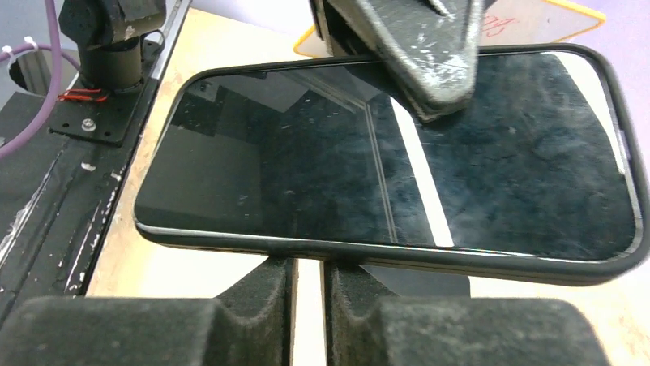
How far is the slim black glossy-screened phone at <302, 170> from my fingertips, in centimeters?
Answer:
4.8 centimeters
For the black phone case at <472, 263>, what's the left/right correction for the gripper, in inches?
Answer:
1.6 inches to the right
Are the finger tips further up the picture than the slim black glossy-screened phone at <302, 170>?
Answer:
no
